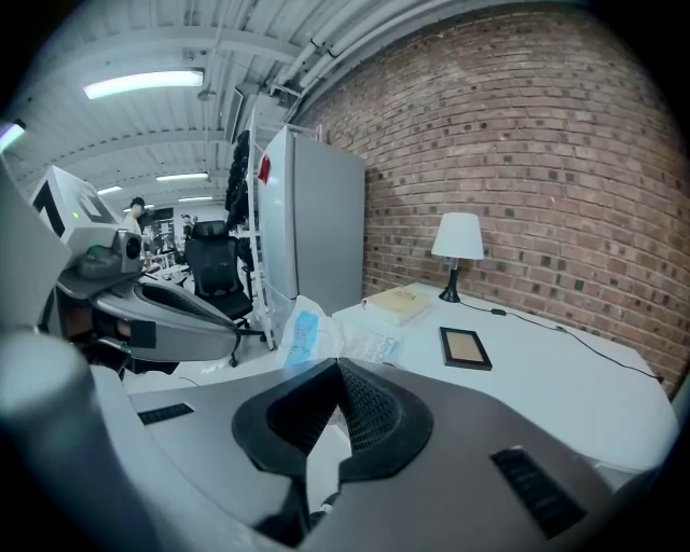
please estimate depth for the point at (243,167)
(Unit: centimetres)
110.9 cm
Is the point at (391,243) nearer than 50 cm to the camera or not?
no
How much greater is the camera distance to the point at (229,139) than to the point at (424,160) (centimetres)?
107.5 cm
Is the point at (373,218) farther from the camera than the point at (421,238)?
yes
If I drew a straight line from the point at (421,238) to the point at (243,167), how long would it be (centimetres)?
148.2 cm
is the camera less than 40 cm away from the point at (286,287)
no
How far from the point at (229,139) is the point at (424,160) (centimetres)?
287.4 cm
